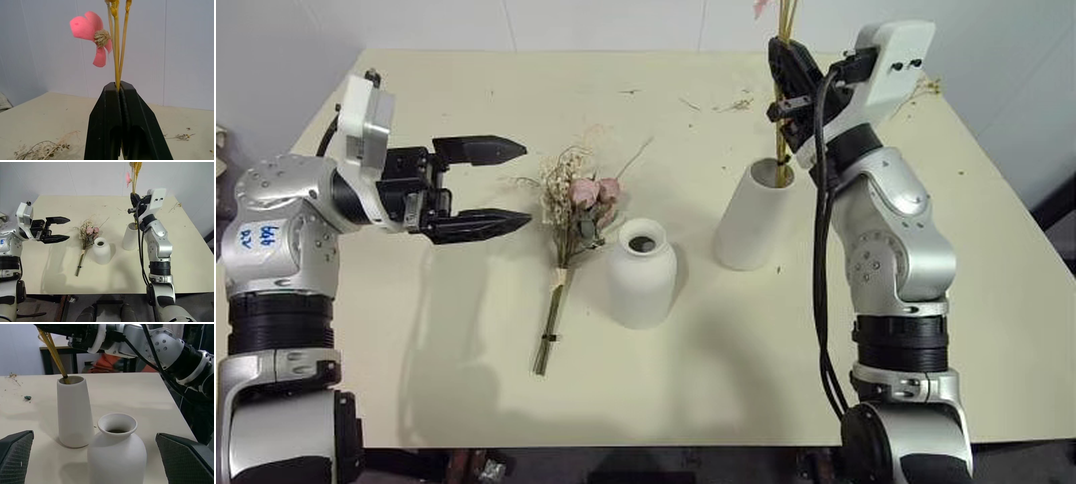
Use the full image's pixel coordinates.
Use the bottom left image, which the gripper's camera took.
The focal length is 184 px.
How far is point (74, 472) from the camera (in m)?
0.33
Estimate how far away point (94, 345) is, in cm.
29.1
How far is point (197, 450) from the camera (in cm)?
7.2
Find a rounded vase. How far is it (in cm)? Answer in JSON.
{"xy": [117, 467], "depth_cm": 21.1}
